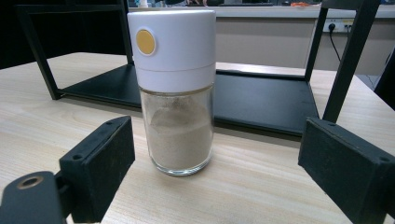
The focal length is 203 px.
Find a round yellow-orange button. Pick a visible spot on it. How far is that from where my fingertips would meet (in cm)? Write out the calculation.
Where the fingertips would meet: at (213, 127), depth ≈ 11.2 cm
Round yellow-orange button: at (144, 42), depth ≈ 11.6 cm
Ahead = object depth - fingertip depth = 11.6 - 11.2 = 0.4 cm
Right of the fingertips ≈ -3.9 cm
Down from the fingertips ≈ -4.9 cm
Straight-line distance = √(ahead² + right² + down²) = √(0.4² + (-3.9)² + (-4.9)²) = 6.3 cm
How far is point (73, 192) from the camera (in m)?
0.063
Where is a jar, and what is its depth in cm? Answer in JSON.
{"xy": [175, 93], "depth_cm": 13.3}
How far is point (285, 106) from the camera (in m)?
0.276
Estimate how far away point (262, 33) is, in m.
1.437
